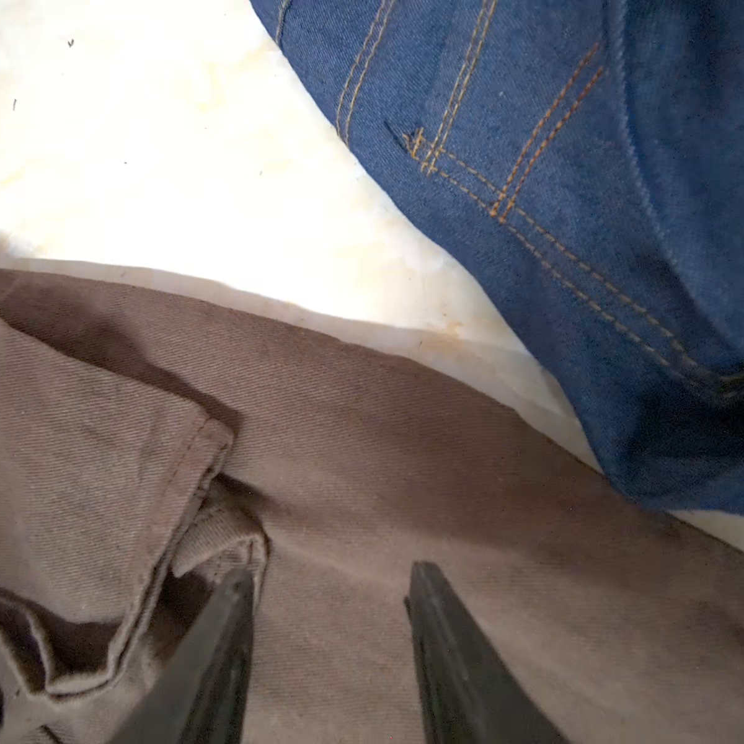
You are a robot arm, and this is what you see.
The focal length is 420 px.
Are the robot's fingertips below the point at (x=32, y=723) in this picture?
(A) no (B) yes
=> A
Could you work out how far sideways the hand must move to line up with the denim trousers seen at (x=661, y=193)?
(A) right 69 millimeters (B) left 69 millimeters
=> A
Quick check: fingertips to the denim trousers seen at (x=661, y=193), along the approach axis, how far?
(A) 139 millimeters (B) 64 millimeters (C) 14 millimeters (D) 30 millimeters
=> D
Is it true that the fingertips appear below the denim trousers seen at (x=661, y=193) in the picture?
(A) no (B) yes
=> B
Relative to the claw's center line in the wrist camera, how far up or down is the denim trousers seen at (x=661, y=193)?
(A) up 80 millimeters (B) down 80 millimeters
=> A
